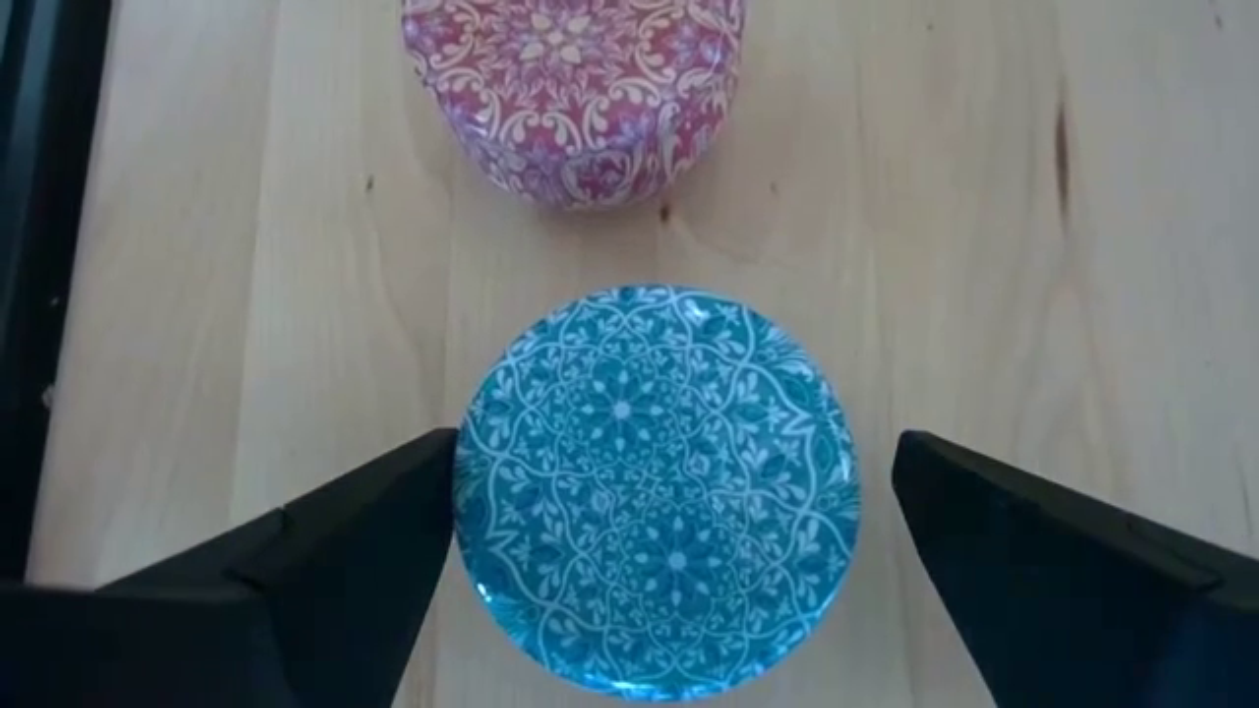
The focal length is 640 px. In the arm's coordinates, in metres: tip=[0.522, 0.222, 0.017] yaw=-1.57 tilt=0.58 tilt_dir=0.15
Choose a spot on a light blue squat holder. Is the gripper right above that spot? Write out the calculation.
Light blue squat holder: at (659, 494)
Spot straight below the gripper: (688, 461)
Error right in the picture ≈ -0.004 m
Error up in the picture ≈ -0.005 m
Picture right, in the arm's axes = (cos(yaw), sin(yaw)) = (cos(-1.57), sin(-1.57)) = (0.001, -1.000)
Picture up, in the arm's axes = (-sin(yaw), cos(yaw)) = (1.000, 0.001)
Move = error right · picture right + error up · picture up = -0.004 · (0.001, -1.000) + (-0.005) · (1.000, 0.001) = (-0.005, 0.004) m
New position = tip + move = (0.522, 0.222) + (-0.005, 0.004) = (0.517, 0.226) m
Distance to move = √((-0.005)² + 0.004²) = 0.006 m
Lined up (within 0.02 m)? 0.006 < 0.02, so yes
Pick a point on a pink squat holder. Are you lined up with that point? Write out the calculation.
Pink squat holder: at (575, 89)
Spot straight below the gripper: (688, 461)
Error right in the picture ≈ -0.018 m
Error up in the picture ≈ 0.061 m
Picture right, in the arm's axes = (cos(yaw), sin(yaw)) = (cos(-1.57), sin(-1.57)) = (0.001, -1.000)
Picture up, in the arm's axes = (-sin(yaw), cos(yaw)) = (1.000, 0.001)
Move = error right · picture right + error up · picture up = -0.018 · (0.001, -1.000) + 0.061 · (1.000, 0.001) = (0.061, 0.018) m
New position = tip + move = (0.522, 0.222) + (0.061, 0.018) = (0.583, 0.240) m
Distance to move = √(0.061² + 0.018²) = 0.064 m
Lined up (within 0.02 m)? 0.064 ≥ 0.02, so no
